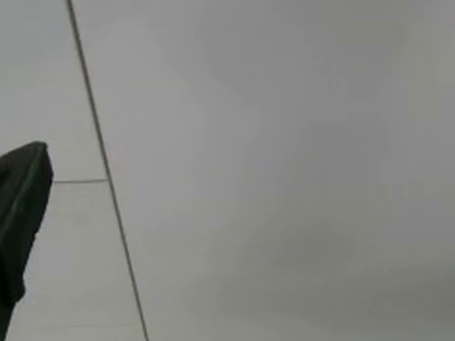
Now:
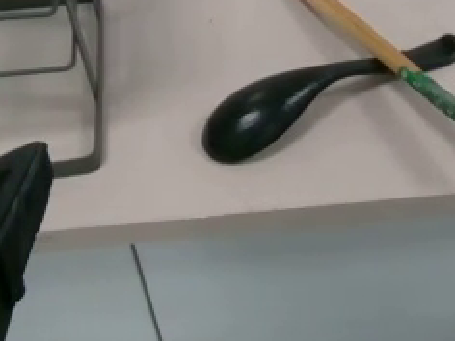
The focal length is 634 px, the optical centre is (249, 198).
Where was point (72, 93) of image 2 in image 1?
out of view
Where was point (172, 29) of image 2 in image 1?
out of view
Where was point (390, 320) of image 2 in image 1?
[355, 86]
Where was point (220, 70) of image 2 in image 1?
out of view
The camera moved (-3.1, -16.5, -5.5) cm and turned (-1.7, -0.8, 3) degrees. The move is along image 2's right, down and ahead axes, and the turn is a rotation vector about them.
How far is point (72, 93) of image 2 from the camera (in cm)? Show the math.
Match in image 1: out of view, so can't triangulate
Depth ≈ 34.4 cm
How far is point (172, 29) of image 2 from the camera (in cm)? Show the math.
Match in image 1: out of view, so can't triangulate
Depth ≈ 38.2 cm
